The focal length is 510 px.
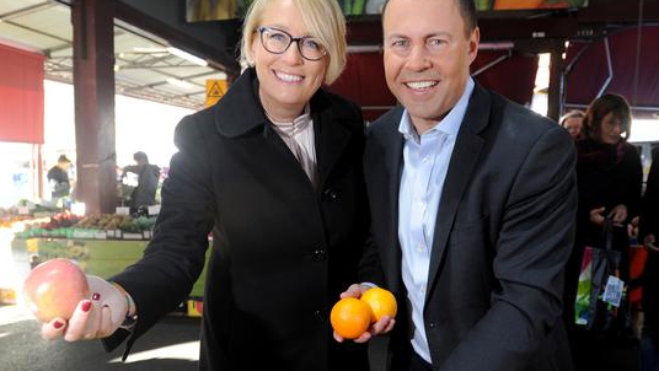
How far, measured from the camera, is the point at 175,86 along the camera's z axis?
15.7 meters

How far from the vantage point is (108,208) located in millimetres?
5664

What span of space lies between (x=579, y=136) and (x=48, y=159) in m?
17.5

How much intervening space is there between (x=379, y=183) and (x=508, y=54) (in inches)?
322

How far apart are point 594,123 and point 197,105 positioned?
19951 mm

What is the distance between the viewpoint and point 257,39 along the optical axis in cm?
144

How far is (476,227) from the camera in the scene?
1.22 metres

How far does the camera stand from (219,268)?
1.52m

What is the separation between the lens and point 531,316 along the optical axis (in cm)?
112

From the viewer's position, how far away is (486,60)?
8957mm

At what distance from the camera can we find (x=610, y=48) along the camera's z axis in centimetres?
860

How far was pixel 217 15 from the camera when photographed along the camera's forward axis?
6882 millimetres

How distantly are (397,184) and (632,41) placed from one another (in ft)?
29.0

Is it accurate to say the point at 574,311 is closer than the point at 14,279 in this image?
Yes

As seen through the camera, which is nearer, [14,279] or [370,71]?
[14,279]

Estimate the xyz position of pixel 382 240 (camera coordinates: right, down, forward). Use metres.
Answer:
(0.15, 0.16, 1.45)

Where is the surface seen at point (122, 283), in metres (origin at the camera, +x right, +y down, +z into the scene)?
(-0.45, 0.21, 1.09)

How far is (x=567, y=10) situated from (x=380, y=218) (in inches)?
283

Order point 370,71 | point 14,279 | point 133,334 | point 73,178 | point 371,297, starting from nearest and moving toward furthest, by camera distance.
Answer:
1. point 133,334
2. point 371,297
3. point 14,279
4. point 370,71
5. point 73,178

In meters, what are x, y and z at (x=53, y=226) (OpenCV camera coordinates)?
(-2.88, 0.43, 5.18)

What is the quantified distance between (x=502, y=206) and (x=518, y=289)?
0.19m

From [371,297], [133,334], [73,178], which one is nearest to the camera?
[133,334]

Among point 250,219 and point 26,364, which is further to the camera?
point 26,364
